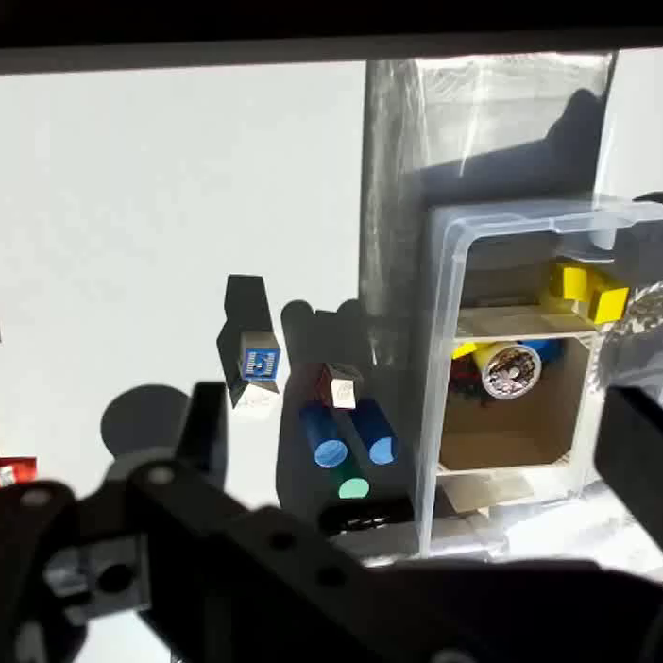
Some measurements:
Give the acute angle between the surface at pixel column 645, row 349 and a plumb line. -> Roughly 60 degrees.
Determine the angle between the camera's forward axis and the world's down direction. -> Roughly 33 degrees.
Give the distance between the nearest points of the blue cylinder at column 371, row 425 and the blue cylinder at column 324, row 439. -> Roughly 19 millimeters.
